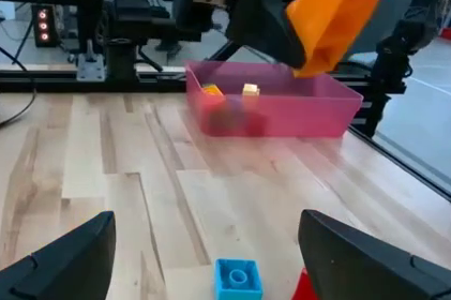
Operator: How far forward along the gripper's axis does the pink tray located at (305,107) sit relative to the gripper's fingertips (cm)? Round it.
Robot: Approximately 41 centimeters.
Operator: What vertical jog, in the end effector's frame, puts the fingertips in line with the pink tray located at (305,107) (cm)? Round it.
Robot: 4 centimeters down.
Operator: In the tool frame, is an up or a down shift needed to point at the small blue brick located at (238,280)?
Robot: Down.
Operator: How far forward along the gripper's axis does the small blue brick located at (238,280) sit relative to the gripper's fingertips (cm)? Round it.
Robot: Approximately 12 centimeters.
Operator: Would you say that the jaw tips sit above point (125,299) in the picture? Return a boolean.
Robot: True.
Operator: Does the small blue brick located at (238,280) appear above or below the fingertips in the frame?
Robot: Below.
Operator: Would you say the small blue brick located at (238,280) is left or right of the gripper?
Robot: Right.
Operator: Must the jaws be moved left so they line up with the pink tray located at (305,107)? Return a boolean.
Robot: False
